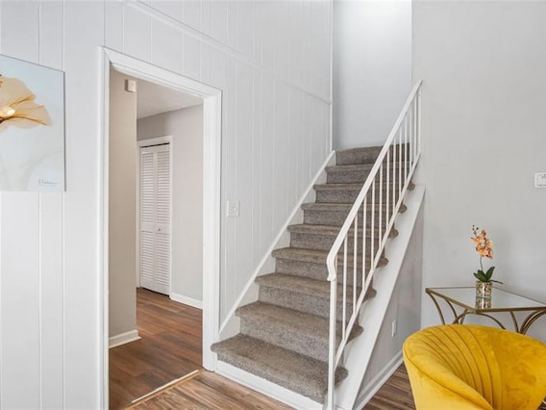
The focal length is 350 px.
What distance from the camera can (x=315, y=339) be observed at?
2.26m

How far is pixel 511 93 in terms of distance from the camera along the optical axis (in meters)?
2.77

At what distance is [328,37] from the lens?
385 cm

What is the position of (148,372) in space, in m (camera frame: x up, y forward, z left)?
(-1.24, 2.61, 0.92)

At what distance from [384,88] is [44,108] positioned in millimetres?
3540

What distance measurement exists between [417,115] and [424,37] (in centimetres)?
72

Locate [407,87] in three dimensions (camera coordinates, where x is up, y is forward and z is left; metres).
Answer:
(1.33, 3.95, -1.51)

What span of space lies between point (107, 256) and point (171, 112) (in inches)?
121

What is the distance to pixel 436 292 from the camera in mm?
2494

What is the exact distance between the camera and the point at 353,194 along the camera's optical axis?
10.9 feet

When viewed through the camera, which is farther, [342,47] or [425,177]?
[342,47]

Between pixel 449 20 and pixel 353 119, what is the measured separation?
1.53m

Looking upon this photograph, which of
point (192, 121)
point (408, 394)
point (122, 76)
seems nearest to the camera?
point (408, 394)

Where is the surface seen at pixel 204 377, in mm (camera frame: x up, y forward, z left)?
(-1236, 2529, 492)

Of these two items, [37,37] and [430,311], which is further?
[430,311]

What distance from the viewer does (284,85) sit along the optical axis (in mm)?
3245

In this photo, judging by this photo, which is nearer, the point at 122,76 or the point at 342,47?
the point at 122,76

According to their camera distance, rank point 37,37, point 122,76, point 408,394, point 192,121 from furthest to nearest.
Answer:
point 192,121
point 122,76
point 408,394
point 37,37

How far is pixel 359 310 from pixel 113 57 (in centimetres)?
219

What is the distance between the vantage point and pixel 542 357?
1.43 metres

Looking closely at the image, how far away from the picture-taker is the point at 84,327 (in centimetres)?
191

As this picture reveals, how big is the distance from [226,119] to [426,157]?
6.03 ft

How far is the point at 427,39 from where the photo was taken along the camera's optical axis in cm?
320
